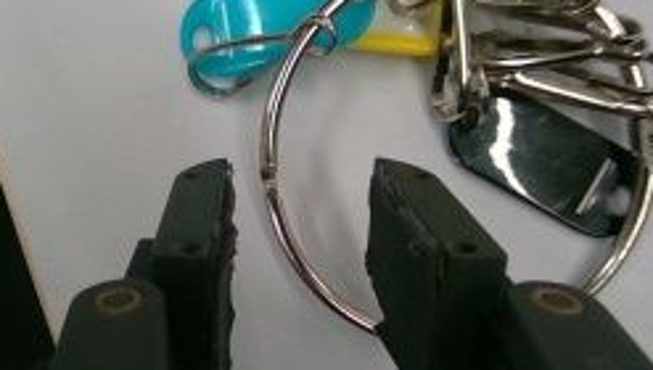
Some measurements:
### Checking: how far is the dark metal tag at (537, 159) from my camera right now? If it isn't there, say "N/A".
Approximately 136 mm.

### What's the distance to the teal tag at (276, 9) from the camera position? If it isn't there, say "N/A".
Approximately 130 mm.

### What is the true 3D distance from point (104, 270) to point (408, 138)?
Approximately 82 mm.

